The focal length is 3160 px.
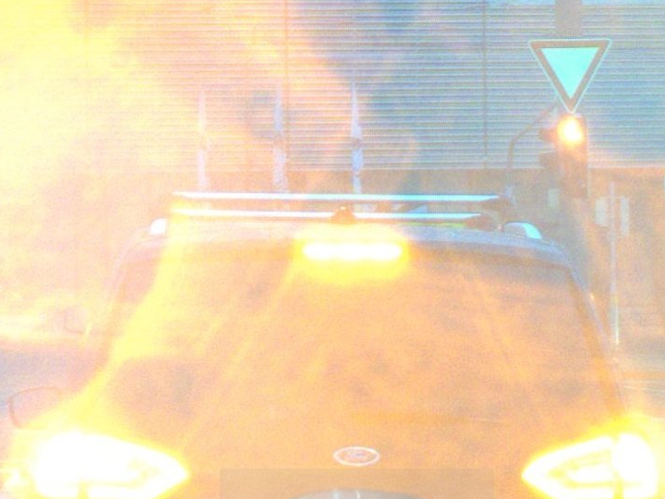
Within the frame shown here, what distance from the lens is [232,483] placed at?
26.6ft

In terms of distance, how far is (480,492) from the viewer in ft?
26.6

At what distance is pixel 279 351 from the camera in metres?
8.14

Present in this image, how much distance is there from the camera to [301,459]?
8.10 meters

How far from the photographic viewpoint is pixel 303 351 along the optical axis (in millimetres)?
8180
